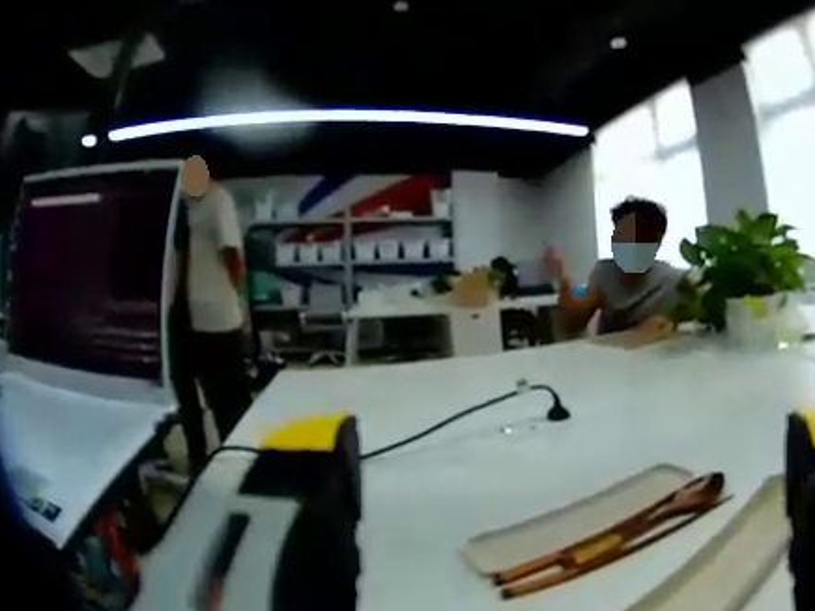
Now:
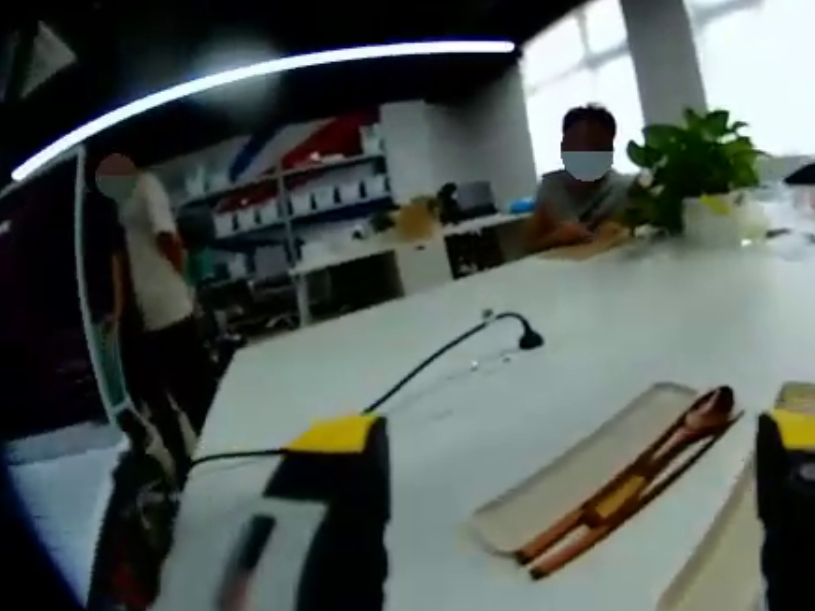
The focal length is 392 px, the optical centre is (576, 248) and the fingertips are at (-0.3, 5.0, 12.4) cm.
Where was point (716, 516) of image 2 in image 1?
[685, 563]
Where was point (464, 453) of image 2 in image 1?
[472, 495]
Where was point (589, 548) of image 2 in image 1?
[559, 583]
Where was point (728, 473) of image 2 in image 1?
[704, 535]
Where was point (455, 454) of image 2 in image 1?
[464, 495]
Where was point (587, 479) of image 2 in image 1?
[574, 530]
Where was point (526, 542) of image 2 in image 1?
[505, 568]
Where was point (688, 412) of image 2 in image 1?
[680, 489]
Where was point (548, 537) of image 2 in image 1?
[525, 568]
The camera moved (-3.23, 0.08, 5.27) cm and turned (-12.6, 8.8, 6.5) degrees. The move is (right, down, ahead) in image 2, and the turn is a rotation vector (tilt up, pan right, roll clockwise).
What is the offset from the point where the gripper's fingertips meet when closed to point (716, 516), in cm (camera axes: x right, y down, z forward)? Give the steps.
Match in image 1: (685, 563)
Lens distortion: too large to triangulate
Depth by eye ≈ 20.1 cm
Right of the camera ≈ 9.2 cm
Down from the camera ≈ 17.6 cm
From the fingertips = (right, down, depth) - fingertips = (9.2, 17.6, 20.1) - (-0.3, 5.0, 12.4) = (9.5, 12.6, 7.7) cm
Is that point where the fingertips would close? no
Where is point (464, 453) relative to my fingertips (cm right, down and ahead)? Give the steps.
Match in image 1: (472, 495)
Lens distortion: too large to triangulate
Depth by eye ≈ 32.4 cm
Right of the camera ≈ -10.6 cm
Down from the camera ≈ 19.4 cm
From the fingertips = (right, down, depth) - fingertips = (-10.6, 19.4, 32.4) - (-0.3, 5.0, 12.4) = (-10.3, 14.4, 20.0) cm
Is that point where the fingertips would close? no
